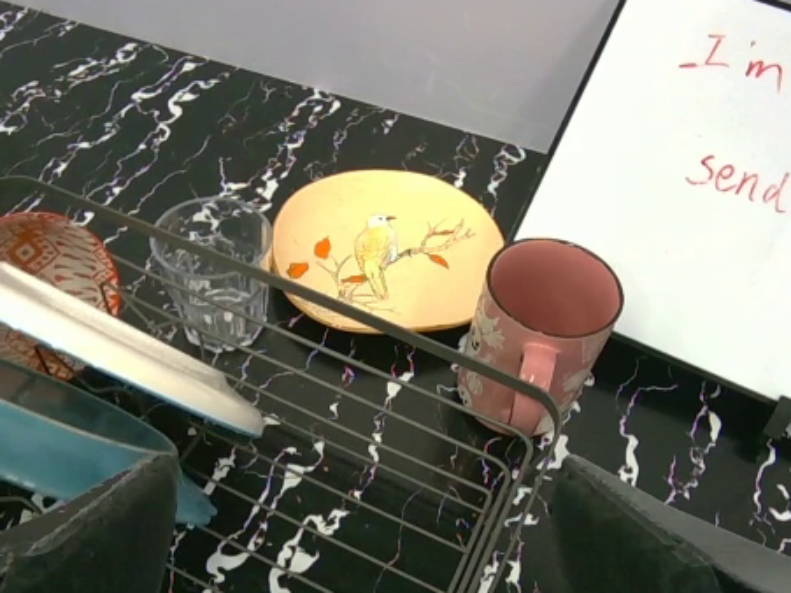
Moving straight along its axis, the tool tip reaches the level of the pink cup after 25.8 cm.
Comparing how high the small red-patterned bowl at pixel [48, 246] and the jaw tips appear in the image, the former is higher.
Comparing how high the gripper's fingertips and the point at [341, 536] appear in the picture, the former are higher.
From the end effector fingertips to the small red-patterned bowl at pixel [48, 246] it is 38.2 cm.
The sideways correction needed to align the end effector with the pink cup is 12.9 cm to the right.
